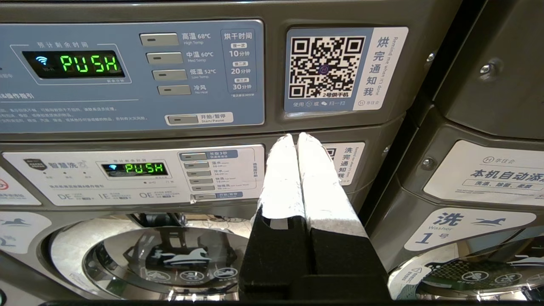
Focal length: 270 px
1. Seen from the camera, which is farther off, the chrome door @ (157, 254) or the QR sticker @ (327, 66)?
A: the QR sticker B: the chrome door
B: the chrome door
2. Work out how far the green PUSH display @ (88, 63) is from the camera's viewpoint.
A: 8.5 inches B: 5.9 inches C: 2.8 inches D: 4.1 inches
A: 8.5 inches
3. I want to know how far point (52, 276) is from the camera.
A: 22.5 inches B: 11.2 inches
A: 22.5 inches
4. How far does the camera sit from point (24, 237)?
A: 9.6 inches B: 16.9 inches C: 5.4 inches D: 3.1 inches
B: 16.9 inches
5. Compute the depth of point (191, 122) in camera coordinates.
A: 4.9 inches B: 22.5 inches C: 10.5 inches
C: 10.5 inches
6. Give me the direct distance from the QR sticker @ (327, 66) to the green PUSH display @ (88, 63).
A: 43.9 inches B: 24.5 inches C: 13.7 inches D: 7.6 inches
D: 7.6 inches
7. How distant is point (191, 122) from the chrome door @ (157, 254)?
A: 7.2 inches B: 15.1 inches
B: 15.1 inches
